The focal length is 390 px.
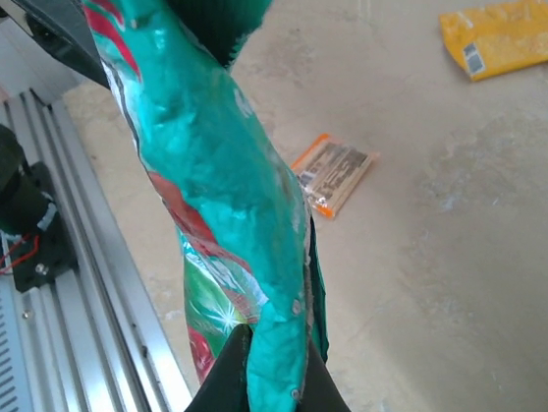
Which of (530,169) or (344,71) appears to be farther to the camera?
(344,71)

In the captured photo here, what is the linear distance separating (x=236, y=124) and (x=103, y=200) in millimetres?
469

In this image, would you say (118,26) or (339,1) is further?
(339,1)

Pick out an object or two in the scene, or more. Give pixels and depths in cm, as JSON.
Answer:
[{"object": "orange bar", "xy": [334, 174], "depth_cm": 41.9}, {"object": "candy bag", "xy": [226, 206], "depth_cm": 6.5}]

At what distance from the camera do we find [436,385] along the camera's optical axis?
0.302m

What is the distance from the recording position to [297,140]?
0.480 m

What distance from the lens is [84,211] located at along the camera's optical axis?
48.0cm

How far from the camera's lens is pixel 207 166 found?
0.207 feet

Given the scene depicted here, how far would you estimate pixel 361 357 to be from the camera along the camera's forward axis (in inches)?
12.74

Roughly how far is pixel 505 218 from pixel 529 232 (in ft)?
0.076

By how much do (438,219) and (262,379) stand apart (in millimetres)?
360

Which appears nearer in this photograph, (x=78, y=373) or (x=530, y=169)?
(x=78, y=373)

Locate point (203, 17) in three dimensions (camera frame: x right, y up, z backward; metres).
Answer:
(-0.012, 0.032, -0.066)

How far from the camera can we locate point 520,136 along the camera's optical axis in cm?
42.3

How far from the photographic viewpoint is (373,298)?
0.350 metres

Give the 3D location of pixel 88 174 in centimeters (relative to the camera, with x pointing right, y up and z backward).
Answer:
(-25.2, 4.3, -51.8)

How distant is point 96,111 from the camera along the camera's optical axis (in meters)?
0.596

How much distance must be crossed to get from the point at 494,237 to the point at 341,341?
6.85 inches
